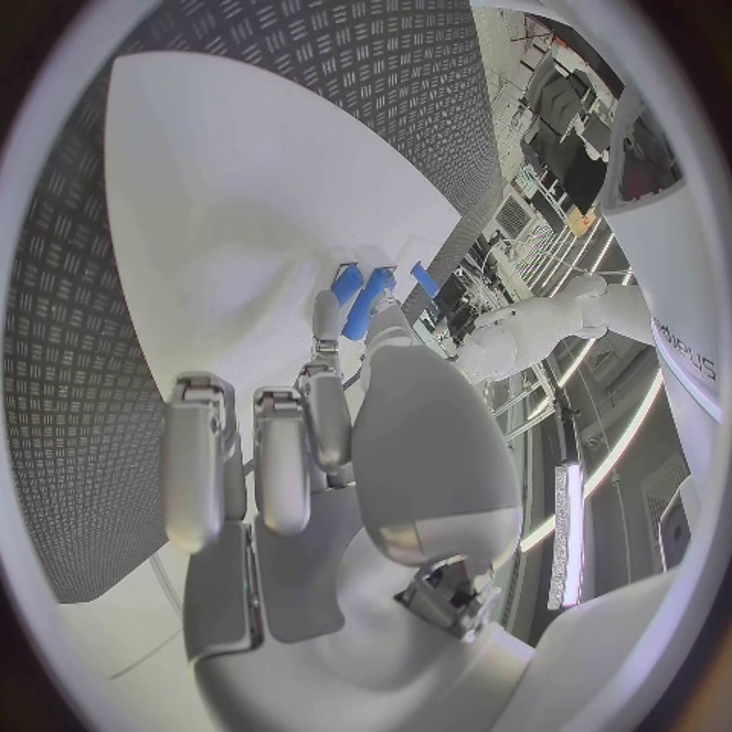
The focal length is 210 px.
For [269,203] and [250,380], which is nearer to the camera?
[269,203]

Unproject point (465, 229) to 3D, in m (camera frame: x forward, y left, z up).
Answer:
(0.370, -0.227, 0.234)

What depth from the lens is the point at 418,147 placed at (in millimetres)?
109

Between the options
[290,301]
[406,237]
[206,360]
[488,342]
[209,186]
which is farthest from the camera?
[488,342]

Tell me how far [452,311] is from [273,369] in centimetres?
186.2

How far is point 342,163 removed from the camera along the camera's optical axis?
0.083 meters

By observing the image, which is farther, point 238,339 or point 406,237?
point 406,237

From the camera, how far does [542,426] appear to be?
7.054ft

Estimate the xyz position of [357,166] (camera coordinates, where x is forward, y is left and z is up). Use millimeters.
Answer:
(91, 1, 86)

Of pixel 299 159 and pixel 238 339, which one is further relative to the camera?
pixel 238 339

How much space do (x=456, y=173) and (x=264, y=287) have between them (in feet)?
0.723

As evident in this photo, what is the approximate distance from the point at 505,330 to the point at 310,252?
1.234 feet

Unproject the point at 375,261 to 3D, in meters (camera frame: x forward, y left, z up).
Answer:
(0.155, -0.012, 0.066)

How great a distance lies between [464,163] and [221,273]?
0.246 metres

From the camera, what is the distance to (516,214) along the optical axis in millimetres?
1739

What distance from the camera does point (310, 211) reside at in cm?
9.2

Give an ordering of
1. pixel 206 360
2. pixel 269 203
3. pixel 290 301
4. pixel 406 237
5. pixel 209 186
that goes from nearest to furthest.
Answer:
pixel 209 186 → pixel 269 203 → pixel 206 360 → pixel 290 301 → pixel 406 237

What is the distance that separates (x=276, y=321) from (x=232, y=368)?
0.135ft

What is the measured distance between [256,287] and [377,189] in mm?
90

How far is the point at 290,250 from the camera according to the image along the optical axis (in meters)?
0.101

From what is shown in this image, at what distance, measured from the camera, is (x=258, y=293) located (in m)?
0.104

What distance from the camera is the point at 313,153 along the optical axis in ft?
0.228

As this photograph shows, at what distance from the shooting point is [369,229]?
13.9cm
